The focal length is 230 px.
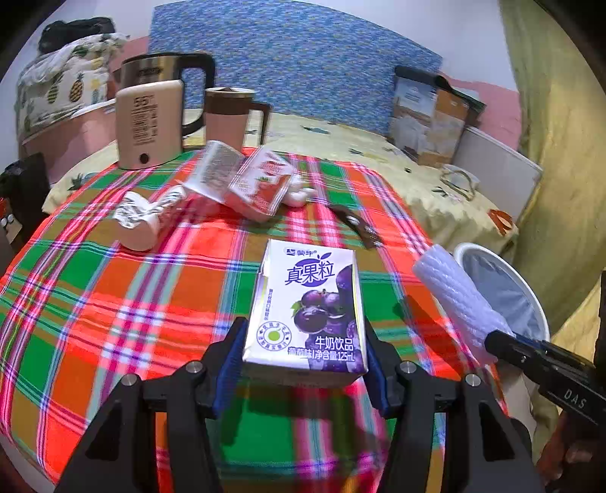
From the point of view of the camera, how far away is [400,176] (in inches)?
30.73

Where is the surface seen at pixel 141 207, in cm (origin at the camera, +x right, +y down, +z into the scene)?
(-16.7, -5.8, 20.1)

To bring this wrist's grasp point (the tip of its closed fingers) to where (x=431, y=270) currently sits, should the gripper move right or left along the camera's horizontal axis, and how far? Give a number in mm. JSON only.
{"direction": "right", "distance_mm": 101}

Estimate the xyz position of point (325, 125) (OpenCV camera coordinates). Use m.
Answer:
(0.154, -0.829, 1.246)

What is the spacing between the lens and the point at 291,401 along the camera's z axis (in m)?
0.13

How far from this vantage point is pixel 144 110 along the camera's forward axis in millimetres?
263

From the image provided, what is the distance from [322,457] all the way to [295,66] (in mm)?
1575

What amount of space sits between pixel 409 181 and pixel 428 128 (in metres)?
0.58

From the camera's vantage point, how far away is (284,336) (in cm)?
8.9

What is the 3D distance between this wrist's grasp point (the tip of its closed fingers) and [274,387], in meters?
0.05

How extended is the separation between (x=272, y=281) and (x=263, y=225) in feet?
0.51

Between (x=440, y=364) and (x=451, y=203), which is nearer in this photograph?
(x=440, y=364)

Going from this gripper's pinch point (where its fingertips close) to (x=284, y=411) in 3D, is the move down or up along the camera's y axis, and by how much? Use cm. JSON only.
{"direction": "down", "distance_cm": 5.6}

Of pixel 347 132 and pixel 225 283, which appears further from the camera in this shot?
pixel 347 132

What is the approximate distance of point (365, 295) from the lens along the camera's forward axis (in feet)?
0.68

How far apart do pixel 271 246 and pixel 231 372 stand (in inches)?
2.71

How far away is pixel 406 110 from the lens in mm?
1099

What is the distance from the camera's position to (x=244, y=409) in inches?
4.63

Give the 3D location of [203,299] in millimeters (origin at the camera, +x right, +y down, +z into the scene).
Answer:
(-75, 29, 171)

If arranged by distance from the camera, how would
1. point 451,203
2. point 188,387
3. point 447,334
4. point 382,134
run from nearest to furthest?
point 188,387 < point 447,334 < point 451,203 < point 382,134

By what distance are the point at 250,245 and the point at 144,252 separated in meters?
0.11

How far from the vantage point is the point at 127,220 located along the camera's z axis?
0.17 m

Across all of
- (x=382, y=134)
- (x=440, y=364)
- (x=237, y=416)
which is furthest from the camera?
(x=382, y=134)

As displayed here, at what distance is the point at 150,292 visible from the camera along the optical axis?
0.16 metres

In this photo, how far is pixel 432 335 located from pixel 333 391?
0.369ft

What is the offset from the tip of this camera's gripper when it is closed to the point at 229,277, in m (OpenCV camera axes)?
(-0.059, -0.022, 0.061)

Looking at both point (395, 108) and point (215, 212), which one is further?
point (395, 108)
